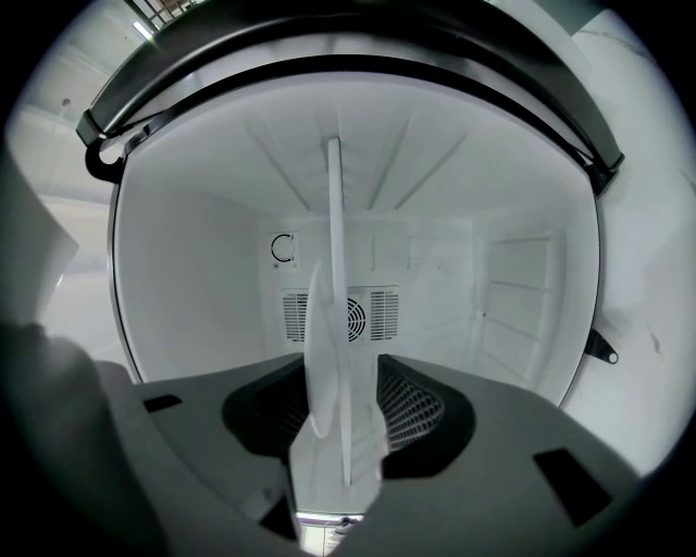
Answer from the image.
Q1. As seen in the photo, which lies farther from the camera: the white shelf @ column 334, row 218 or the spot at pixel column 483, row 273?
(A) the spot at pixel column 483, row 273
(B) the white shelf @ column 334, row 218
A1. (A) the spot at pixel column 483, row 273

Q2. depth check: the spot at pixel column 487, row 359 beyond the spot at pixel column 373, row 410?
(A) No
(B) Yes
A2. (A) No

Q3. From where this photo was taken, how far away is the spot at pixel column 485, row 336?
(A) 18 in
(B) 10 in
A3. (B) 10 in

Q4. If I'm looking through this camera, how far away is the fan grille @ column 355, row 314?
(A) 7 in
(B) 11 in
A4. (B) 11 in

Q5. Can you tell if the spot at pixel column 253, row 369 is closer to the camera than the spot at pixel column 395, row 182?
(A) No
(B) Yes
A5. (B) Yes

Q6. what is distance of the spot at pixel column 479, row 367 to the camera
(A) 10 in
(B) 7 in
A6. (A) 10 in

